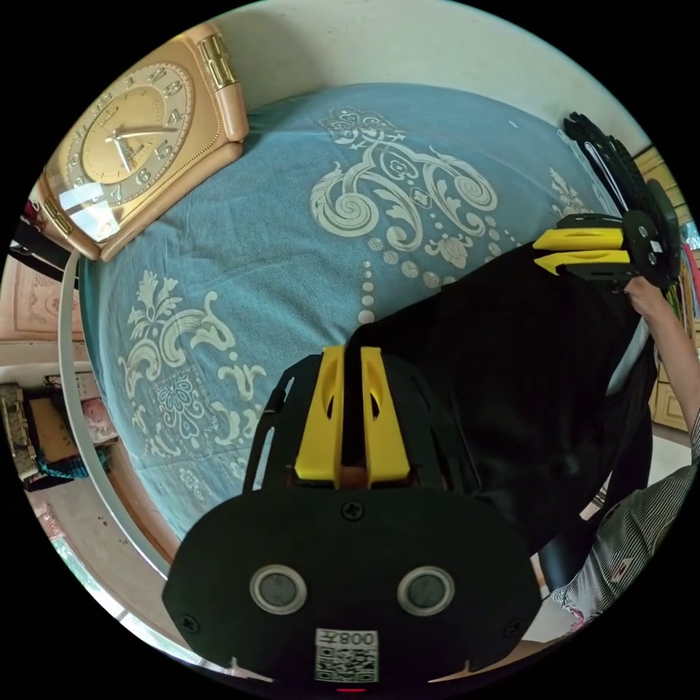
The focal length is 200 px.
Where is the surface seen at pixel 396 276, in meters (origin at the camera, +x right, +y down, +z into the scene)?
(0.046, -0.084, 0.204)

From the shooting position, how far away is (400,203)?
0.199m

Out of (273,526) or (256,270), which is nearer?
(273,526)

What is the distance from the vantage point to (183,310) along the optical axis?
207mm

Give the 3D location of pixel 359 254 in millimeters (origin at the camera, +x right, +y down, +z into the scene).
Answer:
(7, -108, 204)

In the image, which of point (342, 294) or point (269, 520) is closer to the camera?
point (269, 520)

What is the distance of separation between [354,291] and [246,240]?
0.148m

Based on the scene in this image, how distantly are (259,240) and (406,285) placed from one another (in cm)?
17.7

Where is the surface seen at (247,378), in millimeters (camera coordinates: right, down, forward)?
(-117, 25, 210)

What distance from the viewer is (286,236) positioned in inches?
7.99

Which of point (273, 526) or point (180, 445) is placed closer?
point (273, 526)

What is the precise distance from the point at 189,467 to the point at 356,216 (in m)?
0.402

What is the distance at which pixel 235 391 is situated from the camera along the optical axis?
211 mm

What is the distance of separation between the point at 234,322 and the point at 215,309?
0.110 ft

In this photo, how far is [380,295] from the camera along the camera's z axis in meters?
0.205

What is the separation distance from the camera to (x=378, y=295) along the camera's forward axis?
205mm

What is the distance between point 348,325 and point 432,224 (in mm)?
157

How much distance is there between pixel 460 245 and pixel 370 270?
0.116 m

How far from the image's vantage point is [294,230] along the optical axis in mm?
202

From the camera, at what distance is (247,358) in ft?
0.686

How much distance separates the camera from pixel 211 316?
0.681 ft
